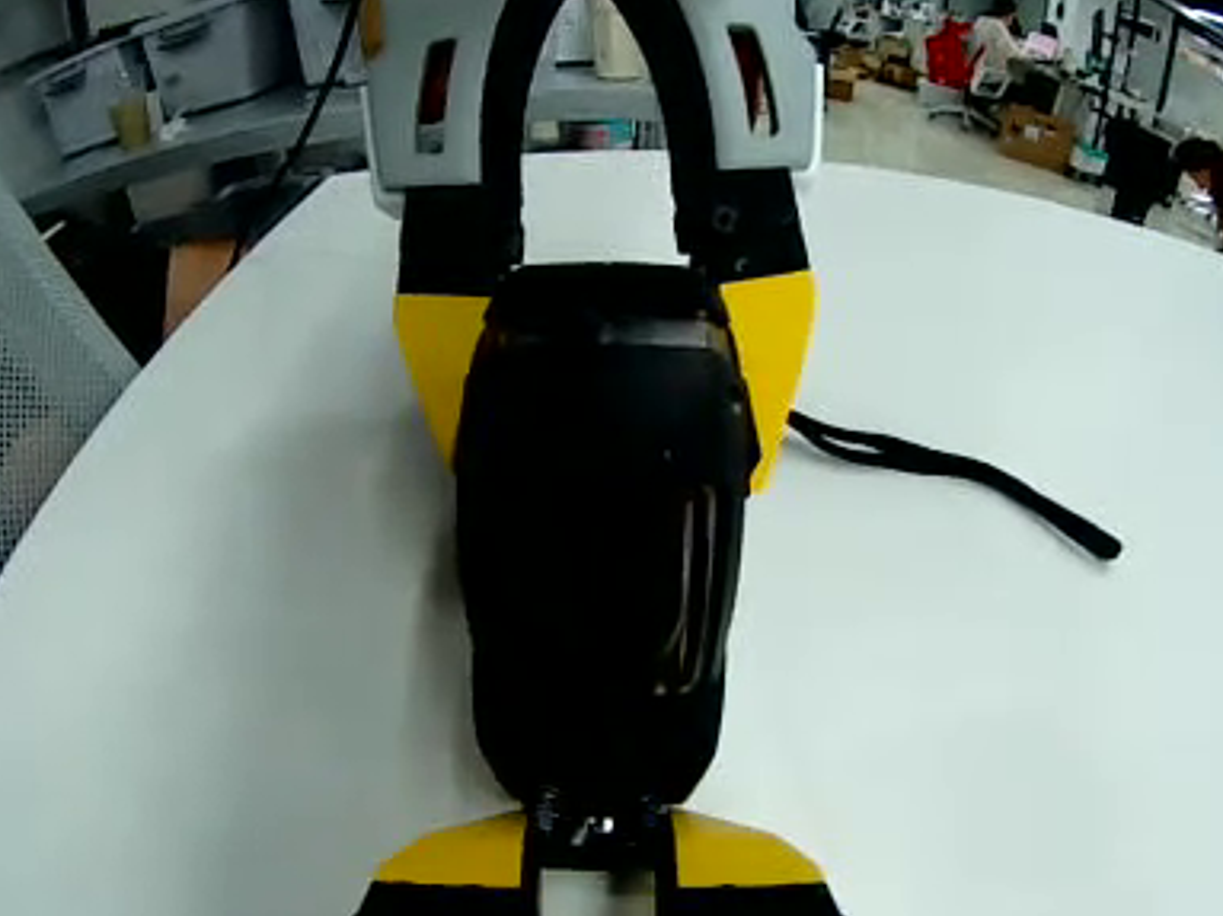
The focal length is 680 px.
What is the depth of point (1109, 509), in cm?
18.8
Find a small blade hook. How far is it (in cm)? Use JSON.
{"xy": [598, 828], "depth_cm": 10.6}
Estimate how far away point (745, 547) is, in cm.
17.8
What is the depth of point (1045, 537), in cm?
17.9
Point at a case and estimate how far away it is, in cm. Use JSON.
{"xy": [598, 525], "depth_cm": 9.1}
